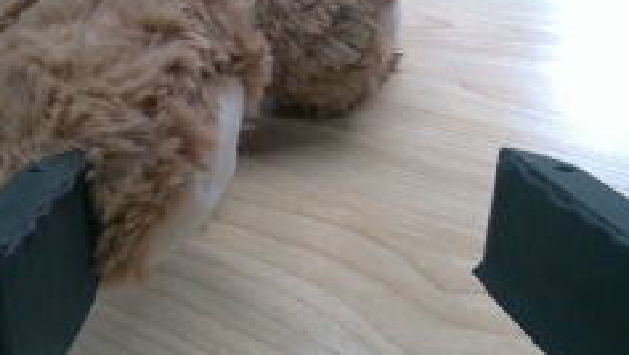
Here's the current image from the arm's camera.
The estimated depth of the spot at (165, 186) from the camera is 9.0 cm.
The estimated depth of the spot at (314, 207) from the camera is 21.2 cm.
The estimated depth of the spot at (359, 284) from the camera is 18.7 cm.
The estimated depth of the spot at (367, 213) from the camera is 20.9 cm.
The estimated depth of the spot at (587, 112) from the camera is 24.6 cm.
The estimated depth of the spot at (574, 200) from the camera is 8.4 cm.
